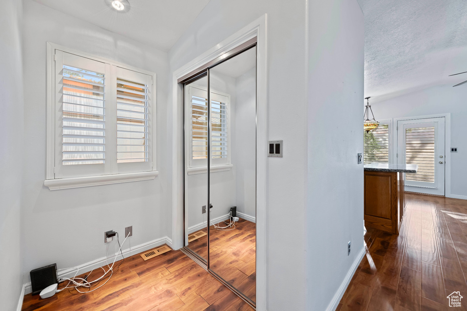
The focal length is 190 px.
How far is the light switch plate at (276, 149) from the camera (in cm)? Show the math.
Edge pixels: (275, 140), (275, 157)
Real size ≈ 11.2 cm
Size in the image = 157 − 140 = 17 px
Distance = focal length × real size ÷ size in the image = 190 × 11.2 ÷ 17 = 125.2 cm
